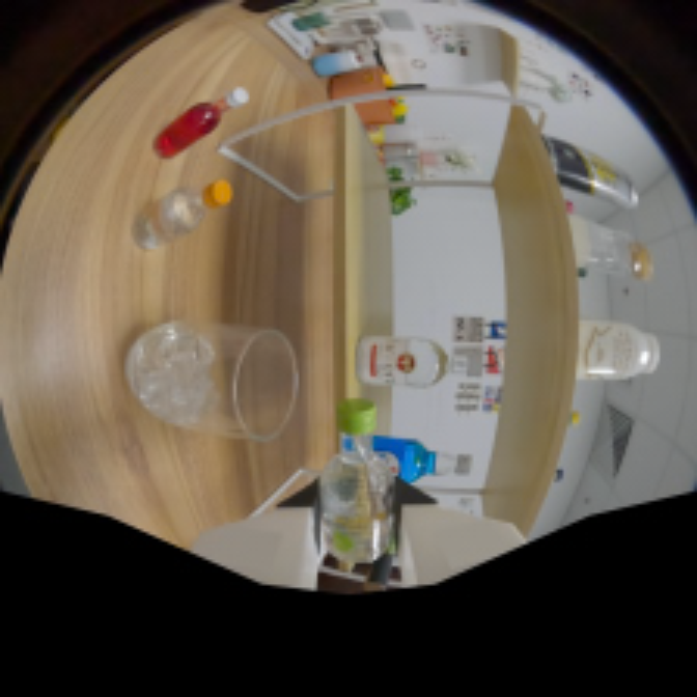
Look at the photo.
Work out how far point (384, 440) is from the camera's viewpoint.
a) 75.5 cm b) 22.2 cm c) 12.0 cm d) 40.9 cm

b) 22.2 cm

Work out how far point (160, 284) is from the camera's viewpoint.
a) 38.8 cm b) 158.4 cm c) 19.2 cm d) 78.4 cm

c) 19.2 cm

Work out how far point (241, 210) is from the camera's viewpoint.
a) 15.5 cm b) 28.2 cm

b) 28.2 cm

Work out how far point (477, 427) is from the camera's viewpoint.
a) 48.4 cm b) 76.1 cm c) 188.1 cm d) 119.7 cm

c) 188.1 cm

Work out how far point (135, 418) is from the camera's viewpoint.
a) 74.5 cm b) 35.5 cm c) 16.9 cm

c) 16.9 cm

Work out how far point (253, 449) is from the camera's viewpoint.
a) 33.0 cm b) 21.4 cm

a) 33.0 cm

